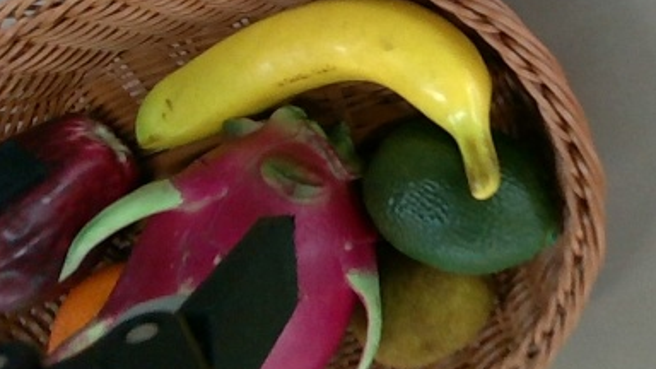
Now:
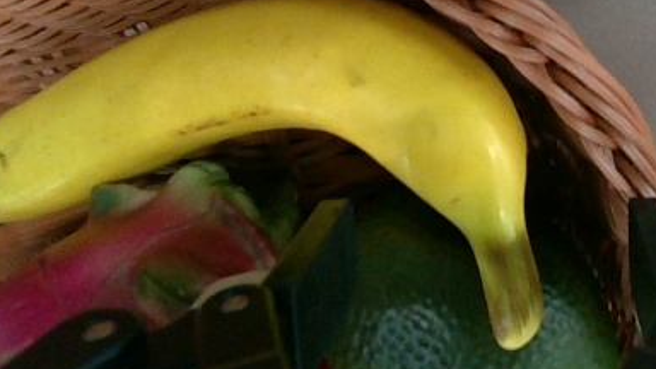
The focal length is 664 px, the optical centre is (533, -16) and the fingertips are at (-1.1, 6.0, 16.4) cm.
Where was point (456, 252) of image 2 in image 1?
[449, 148]
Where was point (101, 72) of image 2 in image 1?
[229, 49]
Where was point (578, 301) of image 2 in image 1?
[525, 180]
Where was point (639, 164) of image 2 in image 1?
[556, 92]
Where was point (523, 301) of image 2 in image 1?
[486, 170]
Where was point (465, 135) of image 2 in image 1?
[453, 78]
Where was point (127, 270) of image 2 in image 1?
[254, 163]
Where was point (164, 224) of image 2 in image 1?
[272, 140]
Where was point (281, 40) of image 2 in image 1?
[341, 25]
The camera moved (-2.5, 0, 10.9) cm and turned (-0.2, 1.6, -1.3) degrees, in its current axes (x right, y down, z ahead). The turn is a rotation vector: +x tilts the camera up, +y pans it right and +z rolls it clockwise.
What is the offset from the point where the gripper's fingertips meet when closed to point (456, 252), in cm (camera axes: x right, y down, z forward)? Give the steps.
Match in image 1: (449, 148)
Lens distortion: small
Corrected for the turn = (449, 148) rotated by (0.2, -1.6, 1.3) degrees = (426, 144)
Disparity in y = 144 - 252 = -108 px
Pixels from centre = 144 - (-16) = 160 px
Depth = (focal length * move down - pixels from centre * move ahead) / disparity = (664 * 0 - 160 * 10.9) / (-108) = (0 - 1744) / (-108) = -1744 / (-108) = 16.1 cm
Right of the camera = (x - centre x) * depth / focal length = (456 - 533) * 16.1 / 664 = -1.9 cm
Down from the camera = (y - centre y) * depth / focal length = (252 - (-16)) * 16.1 / 664 = 6.5 cm
From the fingertips = (right, down, depth) - fingertips = (-1.9, 6.5, 16.1) - (-1.1, 6.0, 16.4) = (-0.8, 0.5, -0.3) cm
Is that point where the fingertips would close? yes
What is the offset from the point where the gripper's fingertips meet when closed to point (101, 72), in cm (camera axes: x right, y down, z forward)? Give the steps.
Match in image 1: (229, 49)
Lens distortion: small
Corrected for the turn = (229, 49) rotated by (0.2, -1.6, 1.3) degrees = (205, 40)
Disparity in x = 205 - 101 = 104 px
Pixels from centre = 205 - 533 = -328 px
Depth = (focal length * move right - pixels from centre * move ahead) / disparity = (664 * (-2.5) - (-328) * 10.9) / 104 = (-1660 - (-3575.2)) / 104 = 1915.2 / 104 = 18.4 cm
Right of the camera ~ -12.1 cm
Down from the camera ~ 2.5 cm
From the fingertips = (right, down, depth) - fingertips = (-12.1, 2.5, 18.4) - (-1.1, 6.0, 16.4) = (-11.0, -3.5, 2.0) cm
Is that point where the fingertips would close? no
